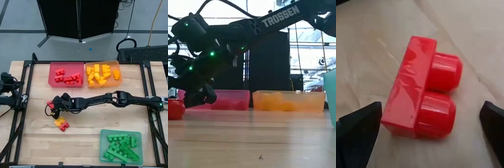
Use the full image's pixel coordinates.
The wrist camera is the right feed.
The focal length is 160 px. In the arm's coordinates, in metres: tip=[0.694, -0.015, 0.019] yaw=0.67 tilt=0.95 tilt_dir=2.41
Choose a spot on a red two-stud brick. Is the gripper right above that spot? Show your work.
Red two-stud brick: at (422, 94)
Spot straight below the gripper: (433, 107)
Gap right in the image ≈ -0.004 m
Gap up in the image ≈ 0.002 m
Image right, in the arm's axes = (cos(yaw), sin(yaw)) = (cos(0.67), sin(0.67)) = (0.784, 0.621)
Image up, in the arm's axes = (-sin(yaw), cos(yaw)) = (-0.621, 0.784)
Move = gap right × image right + gap up × image up = -0.004 × (0.784, 0.621) + 0.002 × (-0.621, 0.784) = (-0.004, -0.001) m
New position = tip + move = (0.694, -0.015) + (-0.004, -0.001) = (0.690, -0.016) m
Length of the move = √((-0.004)² + (-0.001)²) = 0.004 m
Lined up (within 0.02 m)? 0.004 < 0.02, so yes
